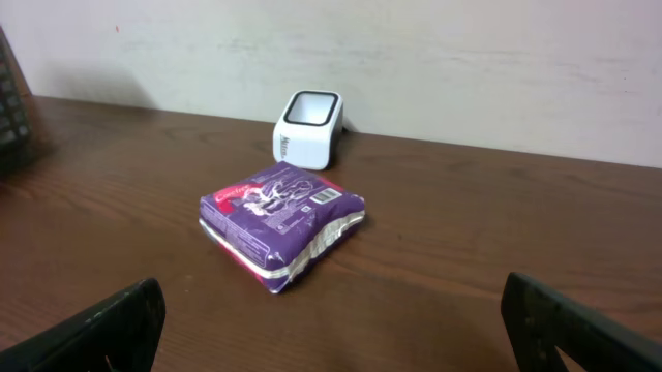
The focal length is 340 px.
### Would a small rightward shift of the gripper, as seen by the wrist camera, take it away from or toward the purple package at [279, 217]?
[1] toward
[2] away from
2

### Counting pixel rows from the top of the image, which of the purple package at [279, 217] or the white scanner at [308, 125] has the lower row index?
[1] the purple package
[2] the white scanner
2

